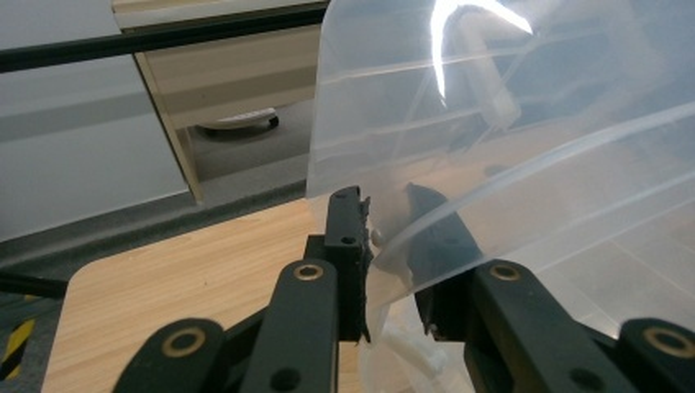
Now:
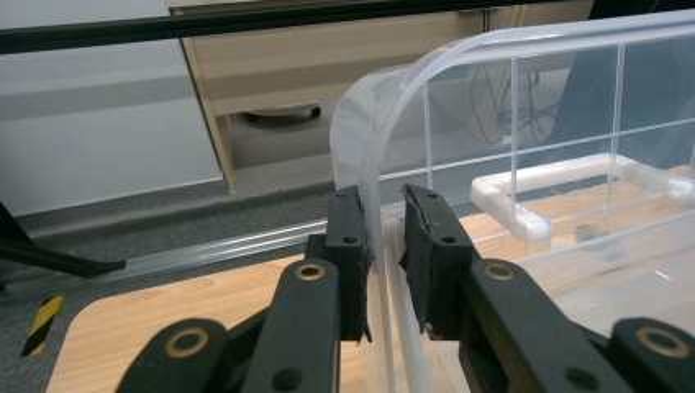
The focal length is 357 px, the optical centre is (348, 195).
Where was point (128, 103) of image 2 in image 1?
[87, 124]
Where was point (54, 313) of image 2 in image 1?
[27, 337]
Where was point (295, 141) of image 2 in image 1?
[257, 150]
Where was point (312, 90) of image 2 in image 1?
[267, 98]
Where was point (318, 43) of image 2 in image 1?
[268, 53]
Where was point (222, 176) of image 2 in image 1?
[187, 188]
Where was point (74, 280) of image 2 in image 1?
[45, 303]
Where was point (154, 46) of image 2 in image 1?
[109, 66]
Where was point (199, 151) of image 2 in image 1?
[162, 165]
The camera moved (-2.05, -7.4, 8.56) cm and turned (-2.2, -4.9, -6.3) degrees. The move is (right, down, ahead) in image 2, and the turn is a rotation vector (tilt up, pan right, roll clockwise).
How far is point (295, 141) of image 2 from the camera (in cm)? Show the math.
Match in image 1: (257, 150)
Lens distortion: small
Corrected for the turn = (257, 150) rotated by (2.2, 4.9, 6.3) degrees = (295, 129)
Parallax in y = 129 - 141 = -12 px
Pixels from centre = 129 - 195 = -66 px
Depth = (focal length * move down - pixels from centre * move ahead) / parallax = (357 * (-7.4) - (-66) * 8.56) / (-12) = (-2641.8 - (-564.96)) / (-12) = -2076.84 / (-12) = 173.1 cm
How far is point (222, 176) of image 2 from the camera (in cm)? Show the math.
Match in image 1: (187, 188)
Lens distortion: small
Corrected for the turn = (187, 188) rotated by (2.2, 4.9, 6.3) degrees = (224, 159)
Parallax in y = 159 - 176 = -17 px
Pixels from centre = 159 - 195 = -36 px
Depth = (focal length * move down - pixels from centre * move ahead) / parallax = (357 * (-7.4) - (-36) * 8.56) / (-17) = (-2641.8 - (-308.16)) / (-17) = -2333.64 / (-17) = 137.3 cm
